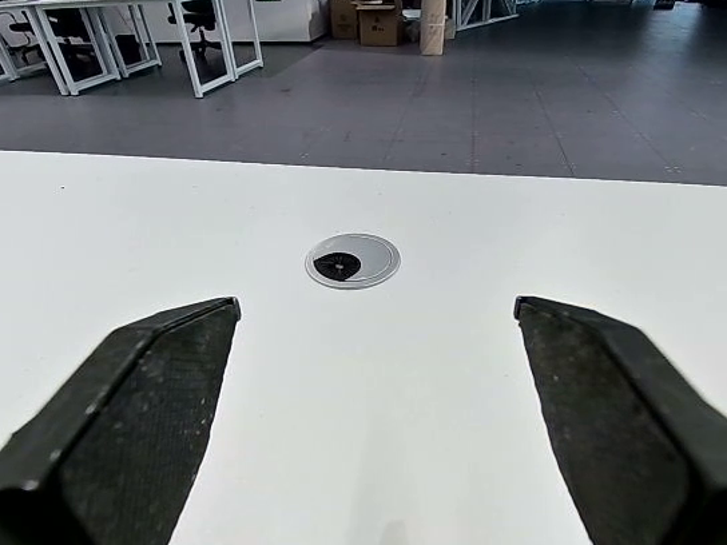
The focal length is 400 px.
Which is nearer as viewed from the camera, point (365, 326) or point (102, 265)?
point (365, 326)

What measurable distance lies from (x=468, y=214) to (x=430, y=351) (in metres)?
0.139

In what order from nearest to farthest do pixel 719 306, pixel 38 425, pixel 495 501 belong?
pixel 38 425
pixel 495 501
pixel 719 306

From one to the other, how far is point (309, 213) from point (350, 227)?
4.1 centimetres

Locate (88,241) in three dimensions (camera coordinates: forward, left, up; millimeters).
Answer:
(305, 199, 23)

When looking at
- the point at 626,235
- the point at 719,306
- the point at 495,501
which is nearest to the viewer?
the point at 495,501

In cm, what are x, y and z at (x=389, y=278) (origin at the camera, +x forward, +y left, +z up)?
(24.8, -1.6, -0.4)

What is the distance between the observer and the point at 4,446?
5.3 centimetres

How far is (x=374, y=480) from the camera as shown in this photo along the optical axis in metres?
0.151

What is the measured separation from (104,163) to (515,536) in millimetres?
472

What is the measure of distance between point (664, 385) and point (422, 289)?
183mm

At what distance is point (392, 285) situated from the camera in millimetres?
243

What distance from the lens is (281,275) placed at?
25.7 centimetres

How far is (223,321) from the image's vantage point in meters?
0.096

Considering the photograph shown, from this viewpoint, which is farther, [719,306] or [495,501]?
[719,306]

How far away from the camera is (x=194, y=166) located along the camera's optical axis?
406 mm

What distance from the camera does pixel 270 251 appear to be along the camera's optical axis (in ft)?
0.916

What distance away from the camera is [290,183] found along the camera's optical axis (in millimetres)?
362

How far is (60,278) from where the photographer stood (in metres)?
0.270

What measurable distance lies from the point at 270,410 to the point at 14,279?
0.214m

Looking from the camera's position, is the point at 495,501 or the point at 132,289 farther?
the point at 132,289

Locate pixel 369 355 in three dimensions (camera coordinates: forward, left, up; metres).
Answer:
(0.200, -0.003, -0.042)

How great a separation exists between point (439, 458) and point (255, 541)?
7.1cm
